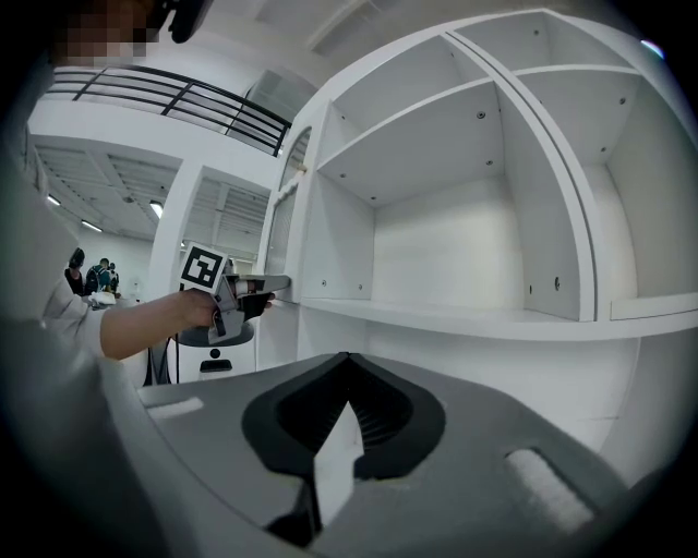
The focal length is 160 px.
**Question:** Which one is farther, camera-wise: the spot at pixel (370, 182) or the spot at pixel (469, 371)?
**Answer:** spot at pixel (370, 182)

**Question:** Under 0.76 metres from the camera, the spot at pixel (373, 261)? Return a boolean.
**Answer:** true

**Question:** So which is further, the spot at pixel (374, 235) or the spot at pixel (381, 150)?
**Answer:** spot at pixel (374, 235)

